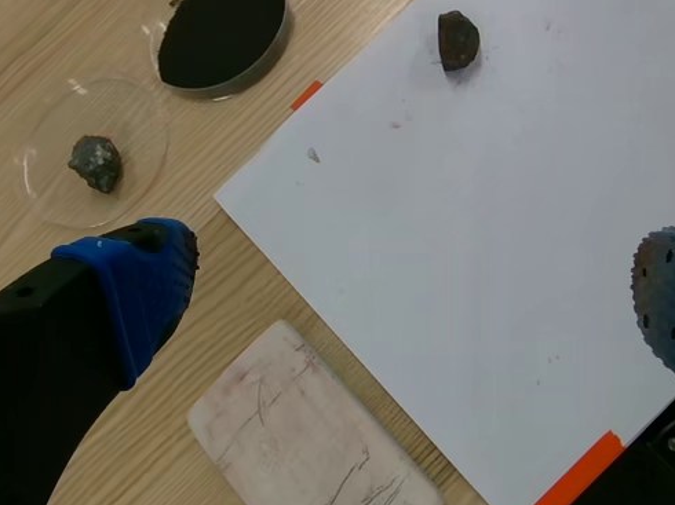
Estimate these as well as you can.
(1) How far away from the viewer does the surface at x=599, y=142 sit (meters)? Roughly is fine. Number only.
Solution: 0.24
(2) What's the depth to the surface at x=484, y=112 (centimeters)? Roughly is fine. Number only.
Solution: 25
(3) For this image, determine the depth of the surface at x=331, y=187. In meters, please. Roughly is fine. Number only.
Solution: 0.26
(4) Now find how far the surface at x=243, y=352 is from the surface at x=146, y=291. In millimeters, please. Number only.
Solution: 146
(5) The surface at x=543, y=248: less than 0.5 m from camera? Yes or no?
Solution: yes
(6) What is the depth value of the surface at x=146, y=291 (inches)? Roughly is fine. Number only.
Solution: 4
